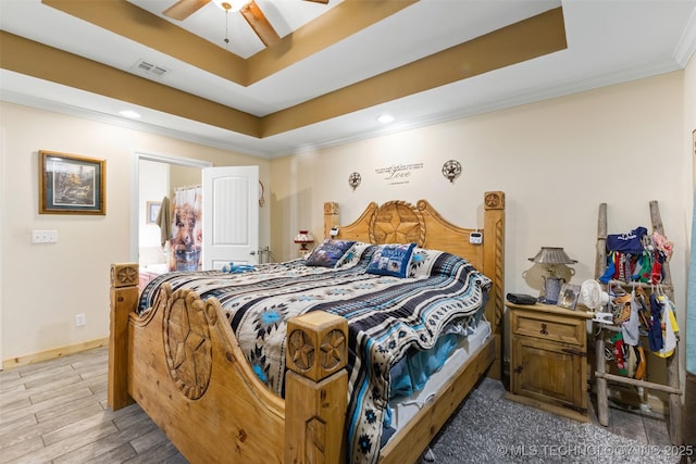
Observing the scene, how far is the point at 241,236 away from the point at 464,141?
280 centimetres

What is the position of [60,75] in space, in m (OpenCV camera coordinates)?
(-2.28, -1.24, 2.46)

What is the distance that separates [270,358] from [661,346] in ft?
7.45

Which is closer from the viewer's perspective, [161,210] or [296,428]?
[296,428]

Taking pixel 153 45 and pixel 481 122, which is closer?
pixel 153 45

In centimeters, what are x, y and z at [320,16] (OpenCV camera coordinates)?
(-22, -168, 241)

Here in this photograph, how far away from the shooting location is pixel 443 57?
2508 millimetres

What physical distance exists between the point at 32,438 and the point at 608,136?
13.9ft

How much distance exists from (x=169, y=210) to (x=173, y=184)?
0.59m

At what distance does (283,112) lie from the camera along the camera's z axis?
3.70 m

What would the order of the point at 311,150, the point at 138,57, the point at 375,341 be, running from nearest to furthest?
the point at 375,341 → the point at 138,57 → the point at 311,150

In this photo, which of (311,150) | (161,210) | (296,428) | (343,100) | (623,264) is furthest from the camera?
(161,210)

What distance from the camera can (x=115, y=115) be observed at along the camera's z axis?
3164mm

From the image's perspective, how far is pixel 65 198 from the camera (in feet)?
9.63

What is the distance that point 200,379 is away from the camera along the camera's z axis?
1367 millimetres

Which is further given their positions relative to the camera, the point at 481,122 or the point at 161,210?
the point at 161,210

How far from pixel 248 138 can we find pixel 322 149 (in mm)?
951

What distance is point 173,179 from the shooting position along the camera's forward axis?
584 cm

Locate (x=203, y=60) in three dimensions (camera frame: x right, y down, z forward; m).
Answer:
(-1.26, -1.50, 2.70)

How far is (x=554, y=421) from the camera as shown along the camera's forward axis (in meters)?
1.94

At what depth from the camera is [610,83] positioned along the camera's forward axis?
232 centimetres

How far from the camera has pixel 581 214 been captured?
2408 mm

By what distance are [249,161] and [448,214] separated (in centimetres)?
297
